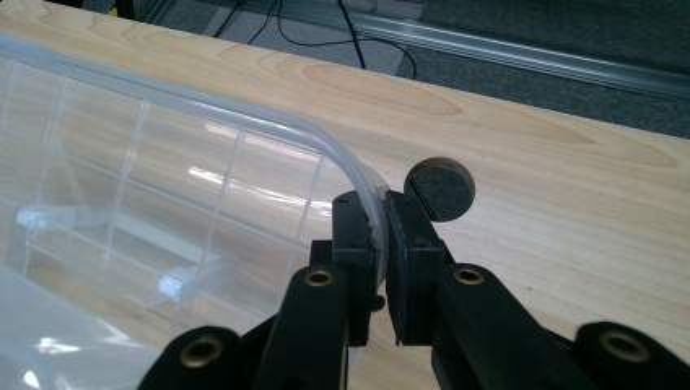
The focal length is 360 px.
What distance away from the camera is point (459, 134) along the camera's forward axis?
0.267 metres

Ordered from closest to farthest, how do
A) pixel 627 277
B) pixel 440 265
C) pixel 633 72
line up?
pixel 440 265 → pixel 627 277 → pixel 633 72

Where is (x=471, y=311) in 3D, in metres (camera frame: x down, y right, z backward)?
(0.020, 0.022, -0.060)

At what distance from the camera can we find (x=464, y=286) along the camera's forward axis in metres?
0.067

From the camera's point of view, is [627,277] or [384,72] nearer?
[627,277]

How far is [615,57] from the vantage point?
98.5cm

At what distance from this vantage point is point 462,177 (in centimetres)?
26.4

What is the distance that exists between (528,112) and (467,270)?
0.234 m

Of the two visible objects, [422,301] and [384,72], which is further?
[384,72]

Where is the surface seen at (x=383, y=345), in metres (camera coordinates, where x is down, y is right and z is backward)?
(0.096, 0.025, -0.225)

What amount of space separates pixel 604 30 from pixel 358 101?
1117mm

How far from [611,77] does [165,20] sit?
1.498 m

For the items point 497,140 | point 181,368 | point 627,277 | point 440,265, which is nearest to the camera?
point 181,368

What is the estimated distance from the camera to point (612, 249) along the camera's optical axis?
222 millimetres

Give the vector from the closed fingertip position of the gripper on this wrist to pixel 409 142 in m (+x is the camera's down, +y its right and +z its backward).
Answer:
(-0.047, 0.041, -0.159)

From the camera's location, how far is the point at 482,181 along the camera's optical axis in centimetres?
25.1

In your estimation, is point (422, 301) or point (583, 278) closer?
point (422, 301)

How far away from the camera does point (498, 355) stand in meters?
0.051

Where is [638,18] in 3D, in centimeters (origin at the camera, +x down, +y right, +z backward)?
(-50.8, 84.7, -101.2)

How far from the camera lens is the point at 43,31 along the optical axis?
1.279 feet

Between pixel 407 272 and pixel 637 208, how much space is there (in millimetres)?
233

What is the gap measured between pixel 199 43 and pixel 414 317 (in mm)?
356

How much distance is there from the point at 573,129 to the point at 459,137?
0.080m

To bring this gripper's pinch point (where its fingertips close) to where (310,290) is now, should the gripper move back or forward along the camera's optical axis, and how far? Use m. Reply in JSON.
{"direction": "back", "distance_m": 0.046}

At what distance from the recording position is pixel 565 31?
104.0 cm

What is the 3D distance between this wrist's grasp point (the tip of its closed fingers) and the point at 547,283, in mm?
169

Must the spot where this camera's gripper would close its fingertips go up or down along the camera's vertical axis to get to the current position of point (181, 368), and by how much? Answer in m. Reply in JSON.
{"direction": "down", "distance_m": 0.019}
